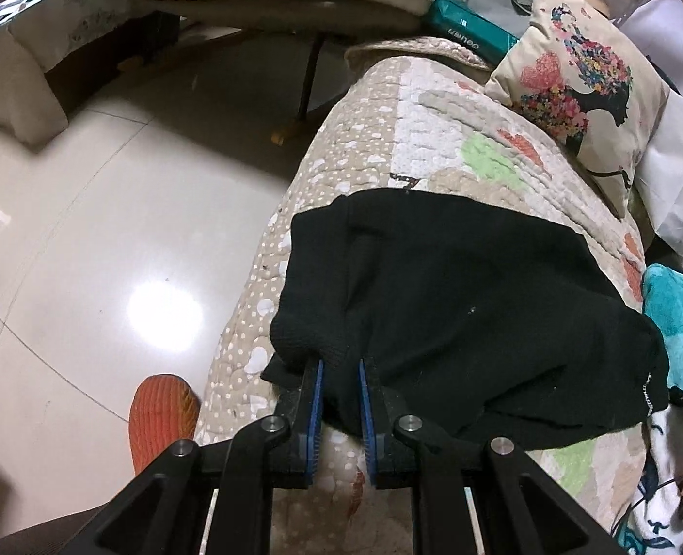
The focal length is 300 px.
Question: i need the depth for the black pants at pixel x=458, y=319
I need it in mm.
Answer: approx. 159 millimeters

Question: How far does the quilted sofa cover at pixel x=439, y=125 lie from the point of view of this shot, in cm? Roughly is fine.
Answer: approx. 27 centimeters

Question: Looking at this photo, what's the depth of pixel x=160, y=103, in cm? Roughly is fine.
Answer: approx. 61 centimeters

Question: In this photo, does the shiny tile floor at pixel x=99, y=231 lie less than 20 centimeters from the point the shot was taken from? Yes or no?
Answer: no

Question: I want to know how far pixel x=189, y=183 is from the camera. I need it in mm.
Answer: approx. 549 millimeters

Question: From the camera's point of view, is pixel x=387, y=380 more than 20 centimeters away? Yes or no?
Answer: no

